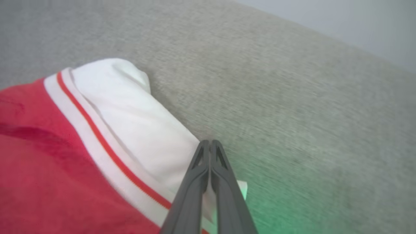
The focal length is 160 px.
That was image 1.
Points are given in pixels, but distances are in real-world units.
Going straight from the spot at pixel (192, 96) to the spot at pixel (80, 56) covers 0.119m.
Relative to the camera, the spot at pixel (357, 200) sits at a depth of 0.114m.
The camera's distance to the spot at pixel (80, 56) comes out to 0.153m.
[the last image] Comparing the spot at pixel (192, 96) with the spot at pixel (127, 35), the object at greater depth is the spot at pixel (127, 35).
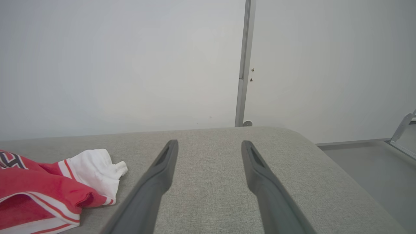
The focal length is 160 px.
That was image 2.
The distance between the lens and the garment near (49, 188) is 0.213m.
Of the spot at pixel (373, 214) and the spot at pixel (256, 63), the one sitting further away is the spot at pixel (256, 63).
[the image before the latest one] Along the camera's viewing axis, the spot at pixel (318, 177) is 0.118m out.
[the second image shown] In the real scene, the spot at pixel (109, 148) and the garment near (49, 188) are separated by 0.145m, point to point.
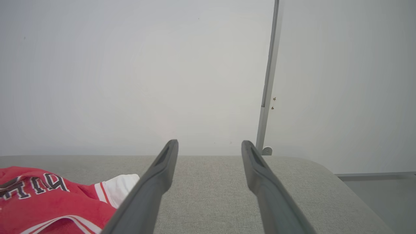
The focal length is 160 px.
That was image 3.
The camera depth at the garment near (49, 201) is 0.230m.
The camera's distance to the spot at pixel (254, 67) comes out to 0.523m.
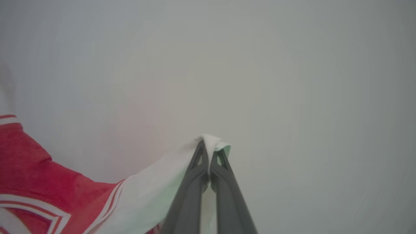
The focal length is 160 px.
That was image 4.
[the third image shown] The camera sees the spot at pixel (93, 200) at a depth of 0.255m.
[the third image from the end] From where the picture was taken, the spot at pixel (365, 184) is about 0.772m away.
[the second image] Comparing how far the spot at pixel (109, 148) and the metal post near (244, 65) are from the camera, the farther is the metal post near (244, 65).
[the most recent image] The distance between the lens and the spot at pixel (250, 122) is 0.257m.
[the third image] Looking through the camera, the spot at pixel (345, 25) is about 0.554m away.
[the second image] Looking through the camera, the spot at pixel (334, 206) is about 0.240m away.
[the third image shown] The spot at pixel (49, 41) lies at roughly 0.461m from the camera.
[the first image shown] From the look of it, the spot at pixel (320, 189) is 0.115m from the camera.
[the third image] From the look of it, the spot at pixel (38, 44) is 0.462m from the camera.
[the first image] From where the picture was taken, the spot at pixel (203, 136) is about 0.125m away.
